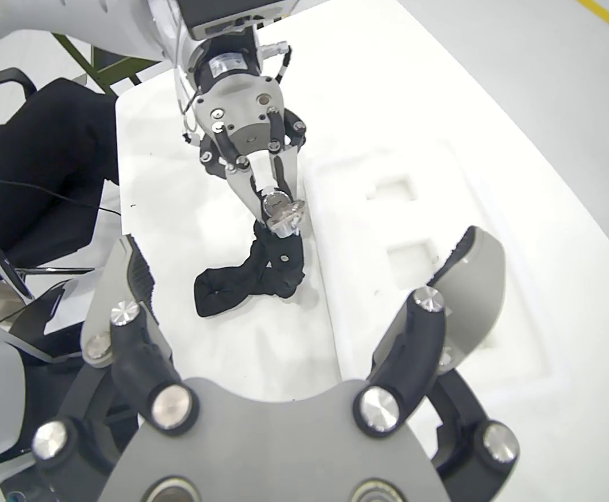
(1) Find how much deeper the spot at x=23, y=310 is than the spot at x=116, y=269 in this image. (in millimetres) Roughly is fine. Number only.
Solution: 583
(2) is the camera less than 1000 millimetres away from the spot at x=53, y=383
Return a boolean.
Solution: True
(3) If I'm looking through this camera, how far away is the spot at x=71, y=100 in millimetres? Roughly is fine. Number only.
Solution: 489
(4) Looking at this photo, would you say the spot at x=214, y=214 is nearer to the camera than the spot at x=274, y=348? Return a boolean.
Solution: False
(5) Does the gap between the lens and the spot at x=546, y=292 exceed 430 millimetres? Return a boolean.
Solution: False
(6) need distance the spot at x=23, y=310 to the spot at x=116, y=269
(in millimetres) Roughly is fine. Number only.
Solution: 919
